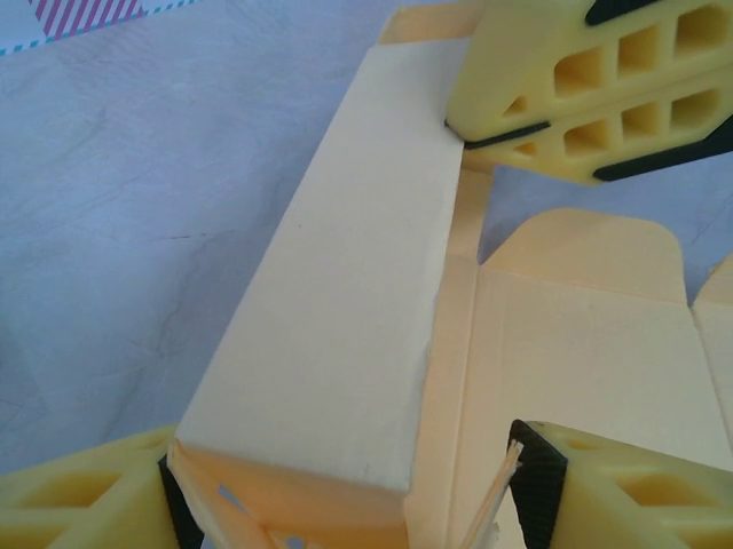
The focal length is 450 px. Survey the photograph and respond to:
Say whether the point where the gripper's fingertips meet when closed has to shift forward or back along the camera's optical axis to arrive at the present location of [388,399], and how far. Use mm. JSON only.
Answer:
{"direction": "back", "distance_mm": 20}

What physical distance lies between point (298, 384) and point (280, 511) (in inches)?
1.00

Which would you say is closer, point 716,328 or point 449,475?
point 449,475

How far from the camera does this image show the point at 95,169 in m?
0.261

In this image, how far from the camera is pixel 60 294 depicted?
0.674ft

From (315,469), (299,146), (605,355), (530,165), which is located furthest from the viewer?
(299,146)

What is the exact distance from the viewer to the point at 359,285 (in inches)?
3.48

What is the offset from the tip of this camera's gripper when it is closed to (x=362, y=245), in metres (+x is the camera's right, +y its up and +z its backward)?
(0.000, 0.042, -0.002)

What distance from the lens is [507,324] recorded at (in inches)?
8.14

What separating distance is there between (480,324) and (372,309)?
13.4 centimetres

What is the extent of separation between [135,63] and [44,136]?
10.0 centimetres

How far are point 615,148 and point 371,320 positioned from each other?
7.9 centimetres

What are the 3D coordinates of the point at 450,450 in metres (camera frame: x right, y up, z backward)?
(0.034, -0.066, -0.169)

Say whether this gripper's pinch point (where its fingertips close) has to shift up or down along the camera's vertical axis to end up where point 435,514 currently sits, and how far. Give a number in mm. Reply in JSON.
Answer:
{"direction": "down", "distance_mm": 47}

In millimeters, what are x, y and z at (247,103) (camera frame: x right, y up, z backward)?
(-78, 120, -310)

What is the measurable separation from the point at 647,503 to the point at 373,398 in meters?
0.046

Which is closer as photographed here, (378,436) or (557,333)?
(378,436)

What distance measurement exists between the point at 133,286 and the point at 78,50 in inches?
10.02

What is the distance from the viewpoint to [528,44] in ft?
0.317

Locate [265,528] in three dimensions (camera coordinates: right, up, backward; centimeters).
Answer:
(-1.9, -5.1, -8.9)

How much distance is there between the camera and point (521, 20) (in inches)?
3.87

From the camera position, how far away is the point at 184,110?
0.994 ft

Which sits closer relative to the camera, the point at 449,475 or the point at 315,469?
the point at 315,469

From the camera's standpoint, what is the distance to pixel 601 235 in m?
0.221

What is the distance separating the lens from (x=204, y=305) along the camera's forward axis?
205mm

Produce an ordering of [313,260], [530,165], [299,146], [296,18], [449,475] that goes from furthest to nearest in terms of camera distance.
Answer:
[296,18] > [299,146] > [449,475] > [530,165] > [313,260]

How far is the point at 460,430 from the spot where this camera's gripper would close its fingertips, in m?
0.093
